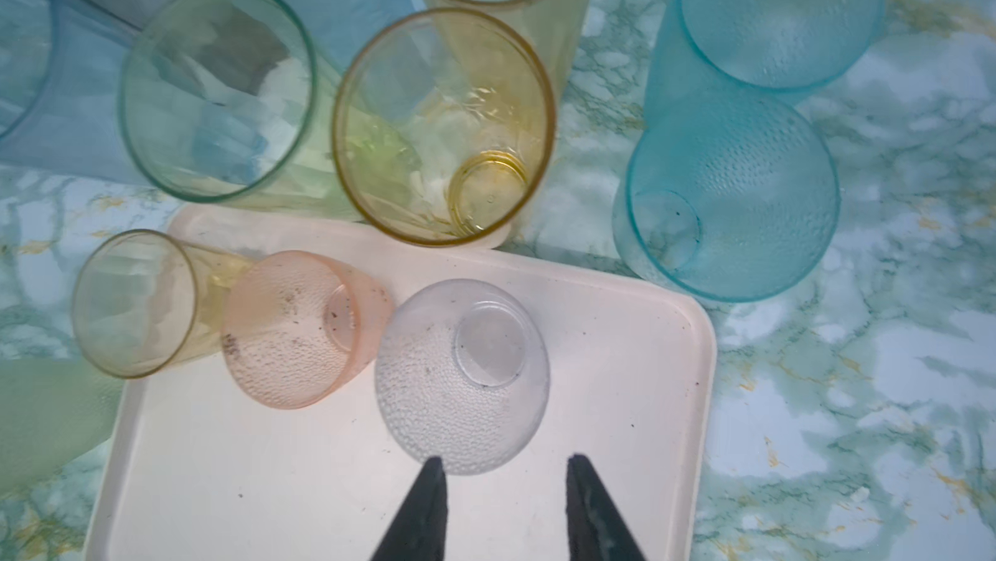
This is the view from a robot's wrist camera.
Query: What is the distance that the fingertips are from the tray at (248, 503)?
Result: around 28.0 centimetres
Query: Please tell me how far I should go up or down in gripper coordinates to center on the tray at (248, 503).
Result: 18.9 centimetres down
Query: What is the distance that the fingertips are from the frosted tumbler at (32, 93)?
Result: around 23.1 centimetres
